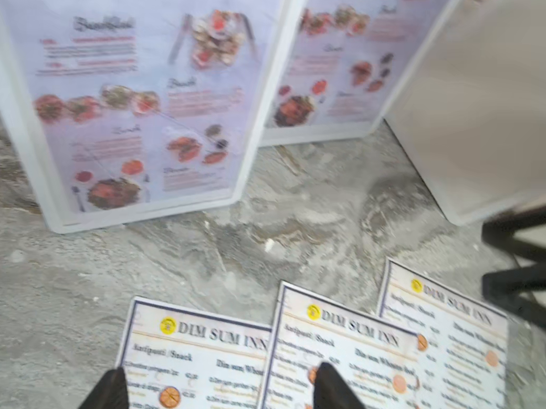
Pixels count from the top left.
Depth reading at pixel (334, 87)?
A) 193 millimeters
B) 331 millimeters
B
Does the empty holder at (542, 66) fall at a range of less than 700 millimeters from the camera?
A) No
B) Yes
B
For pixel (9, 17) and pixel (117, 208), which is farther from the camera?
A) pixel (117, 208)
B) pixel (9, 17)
A
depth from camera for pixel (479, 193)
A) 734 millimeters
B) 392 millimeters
B
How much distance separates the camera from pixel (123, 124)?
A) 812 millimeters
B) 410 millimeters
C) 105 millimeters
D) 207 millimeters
D
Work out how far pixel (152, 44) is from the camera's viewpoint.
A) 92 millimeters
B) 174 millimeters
B
